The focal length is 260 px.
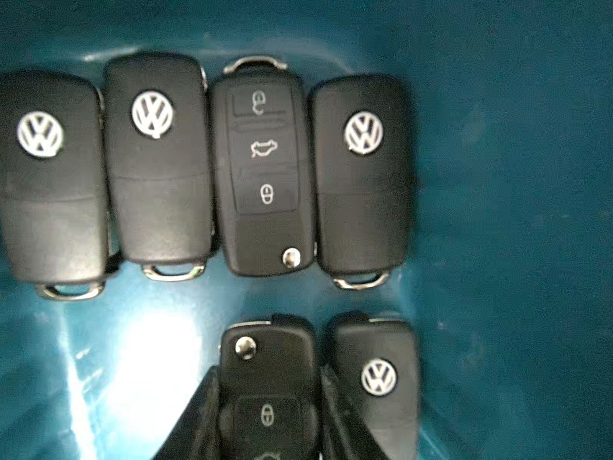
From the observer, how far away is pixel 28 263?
0.221ft

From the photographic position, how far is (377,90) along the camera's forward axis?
0.08 meters

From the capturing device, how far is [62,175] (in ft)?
0.22

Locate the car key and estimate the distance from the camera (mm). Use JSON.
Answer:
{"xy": [266, 358], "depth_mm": 77}

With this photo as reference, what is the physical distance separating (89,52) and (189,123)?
0.141 feet

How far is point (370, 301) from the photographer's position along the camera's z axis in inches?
4.06

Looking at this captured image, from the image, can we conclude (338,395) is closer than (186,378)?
Yes

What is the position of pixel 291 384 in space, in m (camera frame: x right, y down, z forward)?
(-0.005, 0.042, 0.076)

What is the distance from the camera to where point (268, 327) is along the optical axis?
0.258 ft

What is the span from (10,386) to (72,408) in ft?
0.08

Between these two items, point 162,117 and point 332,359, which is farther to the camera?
point 332,359

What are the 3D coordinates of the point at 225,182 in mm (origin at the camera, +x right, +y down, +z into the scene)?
(-24, -13, 74)

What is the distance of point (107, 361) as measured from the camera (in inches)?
3.62

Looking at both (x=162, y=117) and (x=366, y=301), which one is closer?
(x=162, y=117)

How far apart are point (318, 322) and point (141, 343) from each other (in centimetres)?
6.9

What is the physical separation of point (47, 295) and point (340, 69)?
0.12 meters

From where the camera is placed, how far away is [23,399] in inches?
3.09

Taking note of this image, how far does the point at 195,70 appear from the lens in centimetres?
7.0
